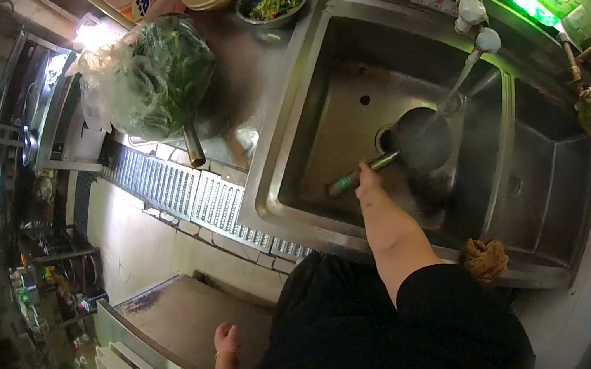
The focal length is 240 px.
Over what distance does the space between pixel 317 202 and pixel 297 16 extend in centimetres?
53.2

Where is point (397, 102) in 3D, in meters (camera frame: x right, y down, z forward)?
(0.345, -0.274, 0.724)

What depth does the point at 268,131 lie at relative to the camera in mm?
517

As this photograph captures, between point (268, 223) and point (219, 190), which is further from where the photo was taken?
point (219, 190)

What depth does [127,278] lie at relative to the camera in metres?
1.446

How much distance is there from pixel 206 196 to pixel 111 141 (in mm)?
997

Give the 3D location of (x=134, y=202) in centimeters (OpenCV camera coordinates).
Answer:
(-116.7, 14.9, 146.0)

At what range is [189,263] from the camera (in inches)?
52.91

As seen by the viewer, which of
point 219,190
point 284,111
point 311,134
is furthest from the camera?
point 219,190

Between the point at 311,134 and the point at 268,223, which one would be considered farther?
the point at 311,134

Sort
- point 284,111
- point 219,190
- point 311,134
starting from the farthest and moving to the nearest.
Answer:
point 219,190 > point 311,134 > point 284,111

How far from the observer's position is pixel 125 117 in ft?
1.355

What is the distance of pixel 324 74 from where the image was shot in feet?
2.355

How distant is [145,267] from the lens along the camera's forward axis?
1377 mm

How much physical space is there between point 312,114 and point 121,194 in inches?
64.41

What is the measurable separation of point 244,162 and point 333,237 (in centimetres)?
26.7

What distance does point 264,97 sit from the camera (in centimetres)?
54.4

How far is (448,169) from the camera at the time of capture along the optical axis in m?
0.649

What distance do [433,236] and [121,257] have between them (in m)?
2.032

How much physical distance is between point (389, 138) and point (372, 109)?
0.368 feet

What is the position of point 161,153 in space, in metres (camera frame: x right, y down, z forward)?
(-0.891, -0.197, 1.410)

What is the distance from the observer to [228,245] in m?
1.341
